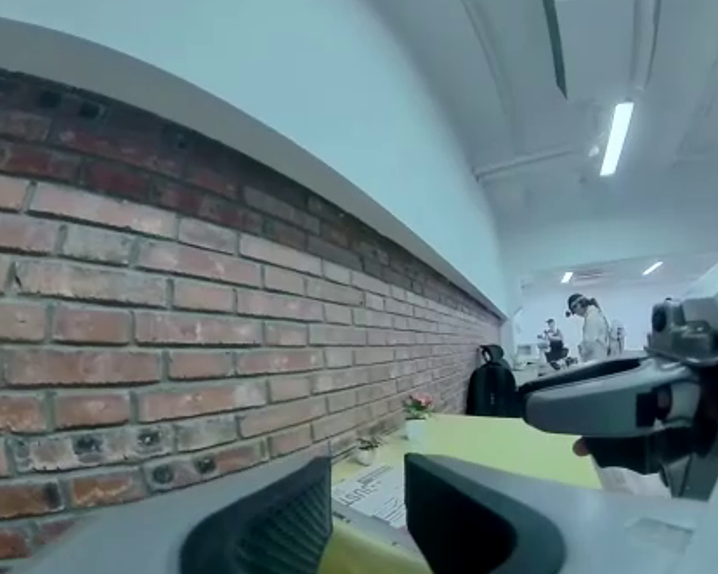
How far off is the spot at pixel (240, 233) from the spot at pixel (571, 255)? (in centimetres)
411.9 cm
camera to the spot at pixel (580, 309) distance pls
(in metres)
2.266 m
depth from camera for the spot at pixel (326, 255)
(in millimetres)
704 mm
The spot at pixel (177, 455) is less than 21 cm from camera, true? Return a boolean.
False
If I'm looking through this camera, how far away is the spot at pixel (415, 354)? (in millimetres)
1053 mm
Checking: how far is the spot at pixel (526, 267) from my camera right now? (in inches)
134.4 in
